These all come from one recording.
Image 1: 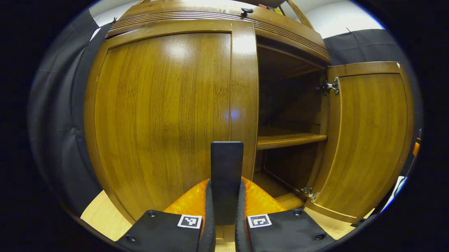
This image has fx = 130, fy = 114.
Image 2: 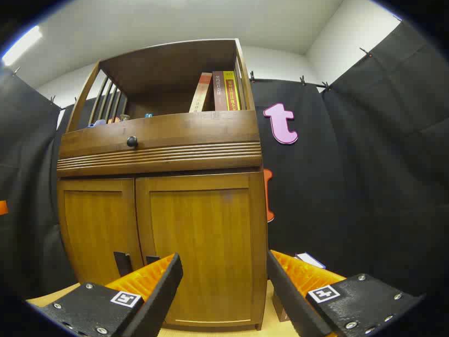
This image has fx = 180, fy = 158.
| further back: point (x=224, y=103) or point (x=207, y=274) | point (x=224, y=103) |
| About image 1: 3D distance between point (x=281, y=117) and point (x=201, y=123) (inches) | 16.3 |
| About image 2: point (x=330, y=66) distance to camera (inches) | 56.6 |
